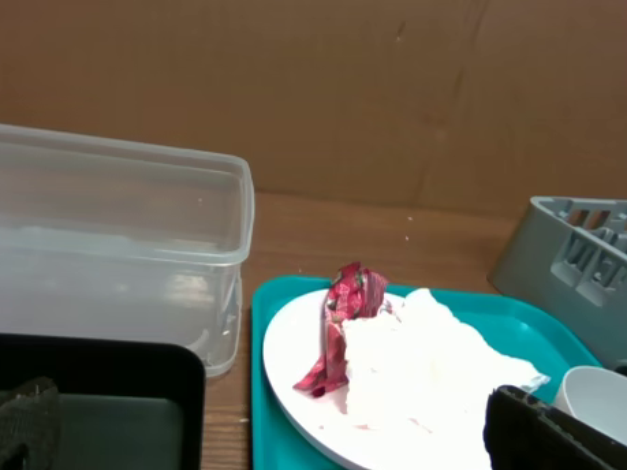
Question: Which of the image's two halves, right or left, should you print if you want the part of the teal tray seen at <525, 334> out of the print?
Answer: Left.

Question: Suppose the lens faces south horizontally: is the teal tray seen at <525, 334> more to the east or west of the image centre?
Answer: West.

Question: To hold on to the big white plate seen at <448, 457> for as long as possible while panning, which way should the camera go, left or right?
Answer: Right.

